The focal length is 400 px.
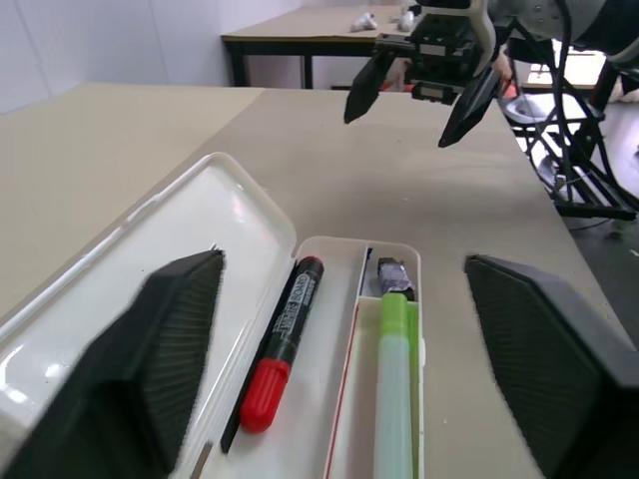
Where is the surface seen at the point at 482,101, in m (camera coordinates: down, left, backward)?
(-0.102, -0.121, -0.289)

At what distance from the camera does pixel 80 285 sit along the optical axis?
0.530ft

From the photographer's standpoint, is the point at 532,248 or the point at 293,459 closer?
the point at 293,459

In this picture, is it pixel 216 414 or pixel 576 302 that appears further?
pixel 216 414

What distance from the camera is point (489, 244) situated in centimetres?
30.5

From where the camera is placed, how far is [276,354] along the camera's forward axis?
199mm

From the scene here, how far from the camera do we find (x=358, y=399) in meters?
0.199

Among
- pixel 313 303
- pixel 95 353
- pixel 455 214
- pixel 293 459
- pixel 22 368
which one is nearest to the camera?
pixel 95 353

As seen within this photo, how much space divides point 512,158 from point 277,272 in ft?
1.070

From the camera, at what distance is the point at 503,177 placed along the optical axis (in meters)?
0.403

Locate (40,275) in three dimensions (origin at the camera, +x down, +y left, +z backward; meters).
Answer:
(0.028, 0.213, -0.303)

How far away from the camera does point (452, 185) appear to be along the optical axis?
0.390 meters

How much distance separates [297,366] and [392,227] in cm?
15.6

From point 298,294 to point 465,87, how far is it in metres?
0.203

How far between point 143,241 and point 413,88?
24.6 cm

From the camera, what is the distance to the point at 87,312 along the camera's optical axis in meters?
0.159

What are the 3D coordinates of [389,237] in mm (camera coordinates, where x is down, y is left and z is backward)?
(-2, -57, -317)

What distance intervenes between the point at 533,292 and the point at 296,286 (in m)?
0.177

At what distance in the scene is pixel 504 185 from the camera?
39.0cm

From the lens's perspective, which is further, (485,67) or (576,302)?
(485,67)

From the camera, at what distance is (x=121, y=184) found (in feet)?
1.419

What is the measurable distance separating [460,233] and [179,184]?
216 millimetres

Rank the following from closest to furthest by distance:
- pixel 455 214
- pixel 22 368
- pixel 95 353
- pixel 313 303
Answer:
pixel 95 353 < pixel 22 368 < pixel 313 303 < pixel 455 214
